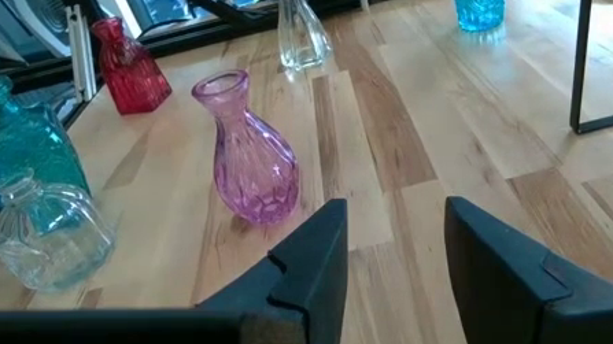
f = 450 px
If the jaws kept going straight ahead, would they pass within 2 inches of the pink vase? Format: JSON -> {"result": false}
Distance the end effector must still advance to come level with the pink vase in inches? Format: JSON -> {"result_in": 7.2}
